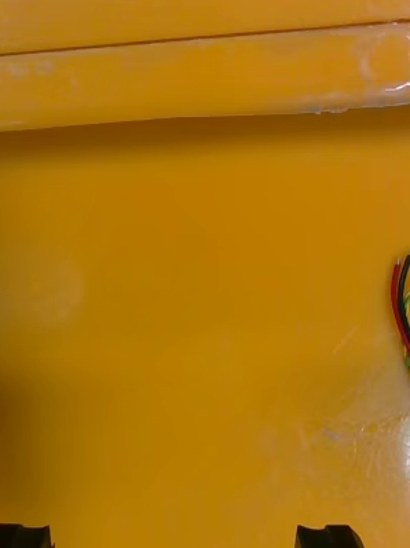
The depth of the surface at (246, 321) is 8.0 in.
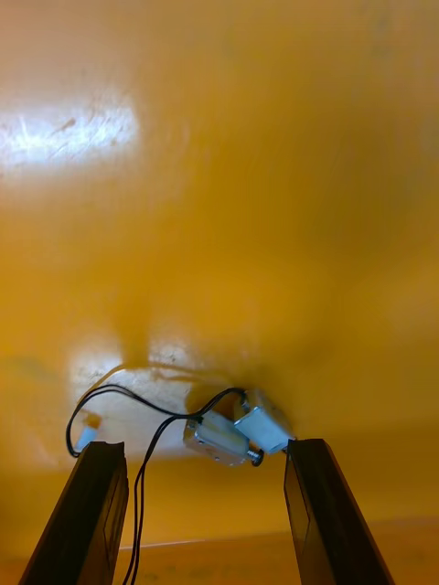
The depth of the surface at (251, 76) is 3.4 in.
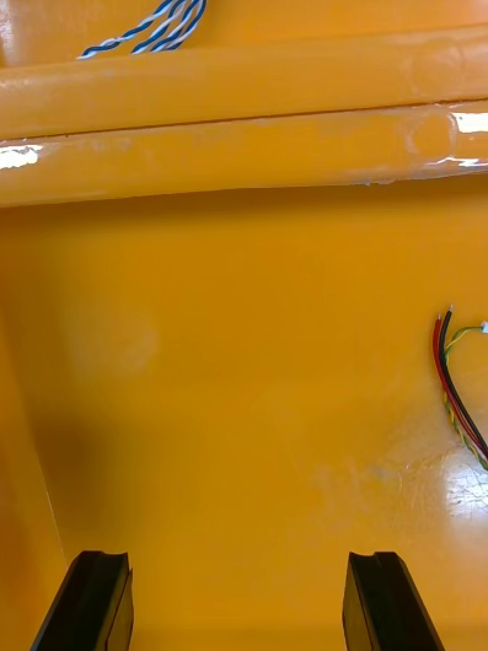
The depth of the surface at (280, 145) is 4.6 in.
